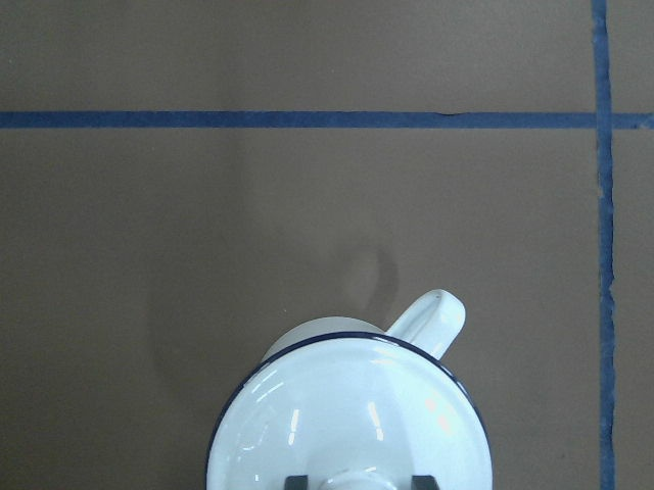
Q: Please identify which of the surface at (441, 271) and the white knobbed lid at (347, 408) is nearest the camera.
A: the white knobbed lid at (347, 408)
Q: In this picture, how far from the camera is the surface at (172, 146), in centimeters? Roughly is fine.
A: 28 cm
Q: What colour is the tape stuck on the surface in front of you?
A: Blue.
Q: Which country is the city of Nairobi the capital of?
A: Kenya.
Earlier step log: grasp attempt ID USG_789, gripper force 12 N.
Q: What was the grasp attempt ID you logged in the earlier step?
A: USG_789.
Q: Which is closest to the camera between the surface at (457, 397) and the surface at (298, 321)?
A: the surface at (457, 397)
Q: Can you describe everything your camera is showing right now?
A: I'm looking down at a brown surface marked with two strips of blue tape that cross near the upper right. At the bottom is a shiny white round piece with a dark blue rim, resting on a white container whose handle sticks out toward the upper right. Two small dark tips, probably my gripper's, show at the bottom edge.
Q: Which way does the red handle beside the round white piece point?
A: The handle is white, and it points to the upper right.
